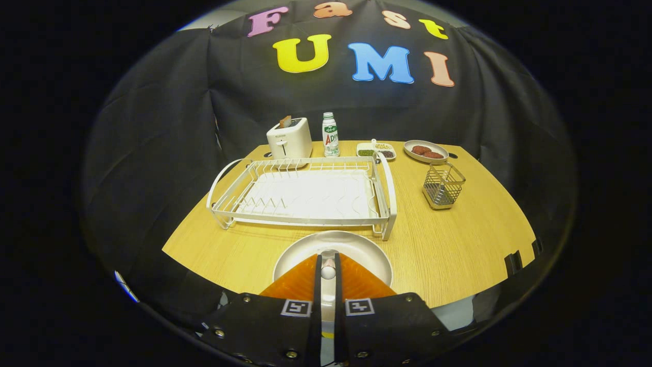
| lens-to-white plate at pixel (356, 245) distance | 26.8cm |
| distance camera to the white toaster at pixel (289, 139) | 51.7cm |
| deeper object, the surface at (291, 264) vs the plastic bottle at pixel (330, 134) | the plastic bottle at pixel (330, 134) |
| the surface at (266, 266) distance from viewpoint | 25.5cm |
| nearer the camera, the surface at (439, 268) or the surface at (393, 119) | the surface at (439, 268) |
